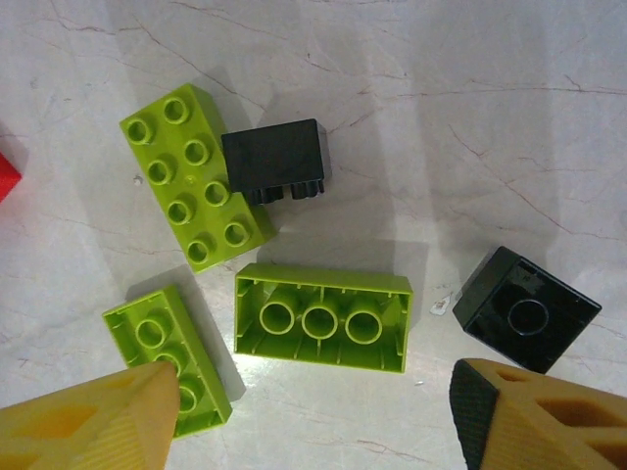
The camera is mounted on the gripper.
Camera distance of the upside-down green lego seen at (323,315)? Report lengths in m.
0.152

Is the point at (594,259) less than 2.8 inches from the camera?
Nope

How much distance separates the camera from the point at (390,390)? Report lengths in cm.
16.4

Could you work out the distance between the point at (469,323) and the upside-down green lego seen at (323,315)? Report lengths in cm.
5.3

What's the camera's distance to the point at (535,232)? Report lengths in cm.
14.5

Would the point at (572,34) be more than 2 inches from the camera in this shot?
Yep

